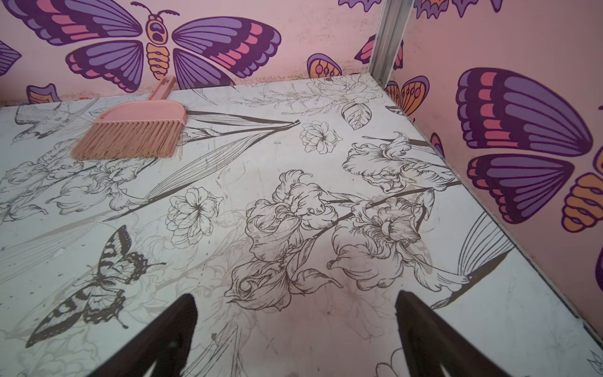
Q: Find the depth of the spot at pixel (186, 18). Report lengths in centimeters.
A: 32.8
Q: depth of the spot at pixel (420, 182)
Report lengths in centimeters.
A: 24.0
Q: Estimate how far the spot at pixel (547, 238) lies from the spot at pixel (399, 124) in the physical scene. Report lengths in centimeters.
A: 19.2
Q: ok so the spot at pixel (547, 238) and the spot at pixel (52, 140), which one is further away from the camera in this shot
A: spot at pixel (52, 140)
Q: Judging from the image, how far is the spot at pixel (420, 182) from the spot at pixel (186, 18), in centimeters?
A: 40.0
